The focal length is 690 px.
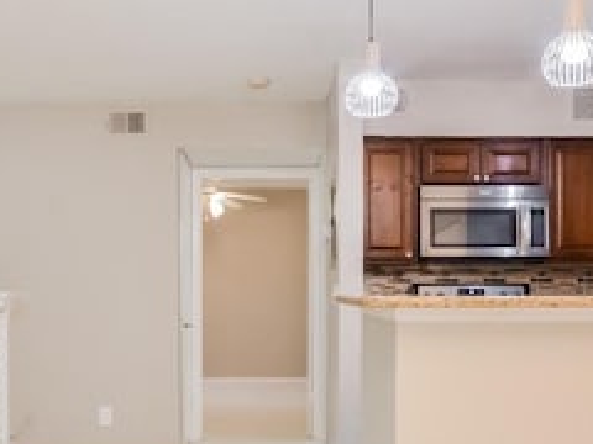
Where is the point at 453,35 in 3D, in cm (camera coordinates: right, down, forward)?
(78, -92, 363)

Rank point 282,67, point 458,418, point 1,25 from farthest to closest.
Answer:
point 282,67
point 1,25
point 458,418

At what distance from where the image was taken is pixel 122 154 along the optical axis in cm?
476

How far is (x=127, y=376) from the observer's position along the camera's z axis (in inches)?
183

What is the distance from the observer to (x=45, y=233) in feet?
15.5

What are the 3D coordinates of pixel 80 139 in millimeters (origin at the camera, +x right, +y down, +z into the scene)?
(-1496, -551, 4767)

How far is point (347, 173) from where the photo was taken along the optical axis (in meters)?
3.99

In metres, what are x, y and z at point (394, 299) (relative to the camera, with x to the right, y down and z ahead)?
(0.27, 0.23, 1.97)

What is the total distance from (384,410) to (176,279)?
2746 mm

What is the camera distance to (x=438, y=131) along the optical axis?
4397 mm

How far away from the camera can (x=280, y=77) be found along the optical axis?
4.25m

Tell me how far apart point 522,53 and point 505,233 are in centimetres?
103

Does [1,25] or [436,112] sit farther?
[436,112]

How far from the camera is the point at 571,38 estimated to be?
2310 mm

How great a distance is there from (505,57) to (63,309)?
322 centimetres

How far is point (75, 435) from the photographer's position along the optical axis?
457 cm

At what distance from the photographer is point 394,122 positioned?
438 centimetres

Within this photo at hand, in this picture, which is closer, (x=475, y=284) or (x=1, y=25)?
(x=1, y=25)

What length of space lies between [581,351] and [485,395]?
12.2 inches

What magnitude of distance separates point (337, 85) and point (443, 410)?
2.50 m

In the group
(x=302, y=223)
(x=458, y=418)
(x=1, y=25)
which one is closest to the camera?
(x=458, y=418)

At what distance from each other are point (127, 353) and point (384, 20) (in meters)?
2.74

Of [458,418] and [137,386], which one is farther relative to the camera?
[137,386]
